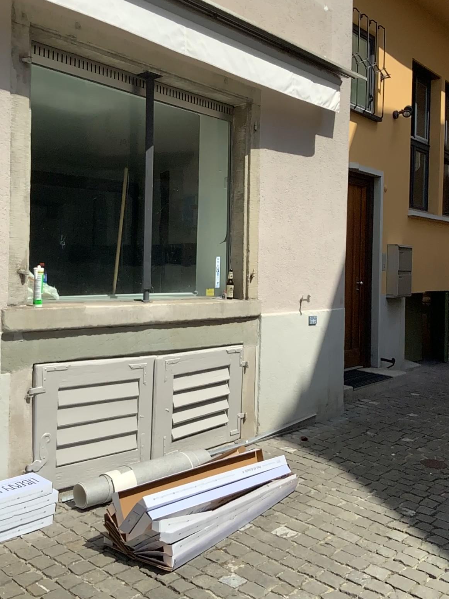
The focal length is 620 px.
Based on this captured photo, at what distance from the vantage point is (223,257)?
4892 mm

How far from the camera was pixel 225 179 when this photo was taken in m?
4.82

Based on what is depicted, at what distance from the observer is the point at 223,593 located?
275 centimetres

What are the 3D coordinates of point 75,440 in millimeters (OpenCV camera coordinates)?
(-879, 828, 3697)

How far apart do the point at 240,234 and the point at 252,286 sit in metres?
0.42

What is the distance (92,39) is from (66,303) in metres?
1.58

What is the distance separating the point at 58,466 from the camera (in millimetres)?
3607

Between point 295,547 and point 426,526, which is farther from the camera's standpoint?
point 426,526

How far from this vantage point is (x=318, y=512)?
11.8 feet

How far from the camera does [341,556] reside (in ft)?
10.3

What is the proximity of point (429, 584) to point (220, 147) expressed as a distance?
10.9ft

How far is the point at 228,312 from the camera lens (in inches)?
182

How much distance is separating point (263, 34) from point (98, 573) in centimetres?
378

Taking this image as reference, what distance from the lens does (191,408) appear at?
173 inches

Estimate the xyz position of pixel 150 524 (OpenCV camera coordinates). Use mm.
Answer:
(-350, 1064, 2986)

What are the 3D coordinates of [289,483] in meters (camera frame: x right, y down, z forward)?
(0.40, 1.13, 3.87)

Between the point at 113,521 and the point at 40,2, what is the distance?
2674mm

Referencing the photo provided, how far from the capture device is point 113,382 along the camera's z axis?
3.86 m

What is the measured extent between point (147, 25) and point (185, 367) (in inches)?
87.6
